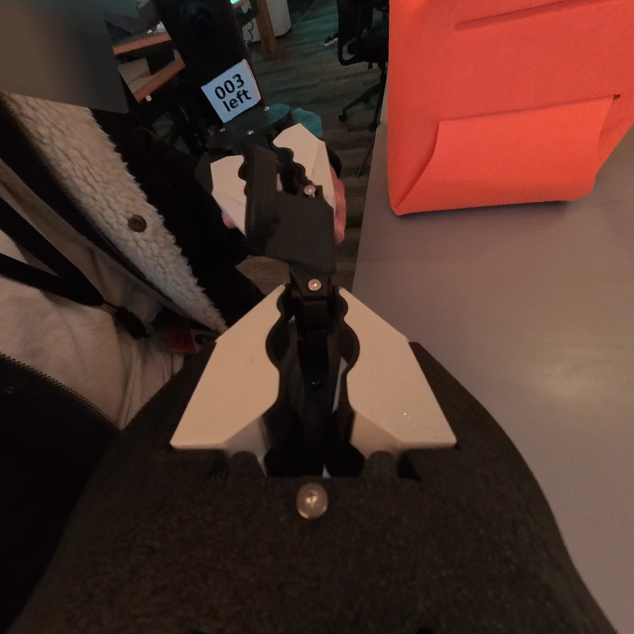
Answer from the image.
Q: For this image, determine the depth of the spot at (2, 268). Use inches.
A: Estimated at 7.7 in.
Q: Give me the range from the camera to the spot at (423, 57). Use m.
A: About 0.308 m.
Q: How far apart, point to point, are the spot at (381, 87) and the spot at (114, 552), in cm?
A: Close to 307.3 cm.
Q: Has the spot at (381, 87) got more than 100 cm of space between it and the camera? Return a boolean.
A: True
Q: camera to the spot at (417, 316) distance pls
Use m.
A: Somewhere near 0.371 m.
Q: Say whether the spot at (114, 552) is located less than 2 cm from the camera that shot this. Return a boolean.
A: False
